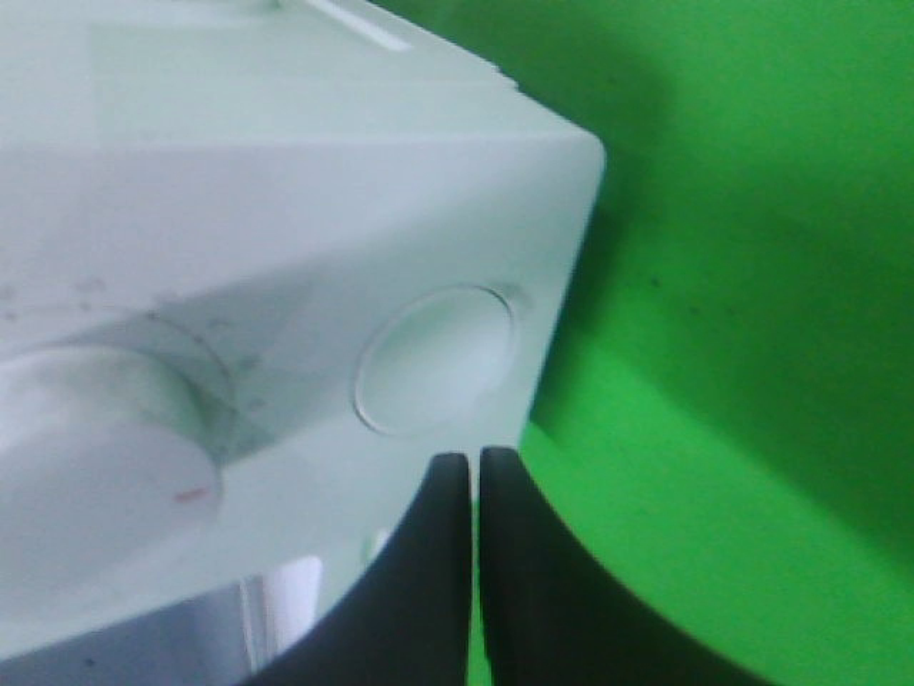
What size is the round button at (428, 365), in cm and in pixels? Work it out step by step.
Actual span ≈ 3.4 cm
Opposite edges: (365, 421), (503, 301)
Span in pixels = √((503 - 365)² + (421 - 301)²) = 183 px
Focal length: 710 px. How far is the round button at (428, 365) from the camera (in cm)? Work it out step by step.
Distance = focal length · actual span / span in pixels = 710 · 3.4 / 183 = 13.2 cm
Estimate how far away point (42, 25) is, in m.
0.120
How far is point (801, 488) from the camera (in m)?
0.125
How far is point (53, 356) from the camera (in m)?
0.093
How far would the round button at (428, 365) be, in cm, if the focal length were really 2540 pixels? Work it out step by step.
Distance = focal length · actual span / span in pixels = 2540 · 3.4 / 183 = 47.2 cm
